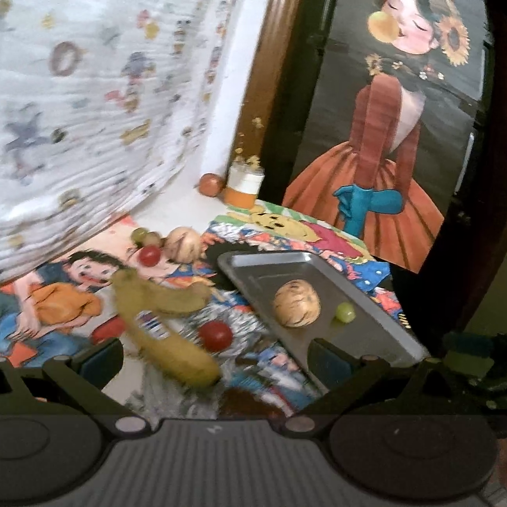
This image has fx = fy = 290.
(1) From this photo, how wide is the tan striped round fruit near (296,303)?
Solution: 5.5 cm
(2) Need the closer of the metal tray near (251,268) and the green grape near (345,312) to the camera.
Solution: The green grape
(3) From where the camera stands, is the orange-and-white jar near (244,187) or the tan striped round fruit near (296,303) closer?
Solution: The tan striped round fruit
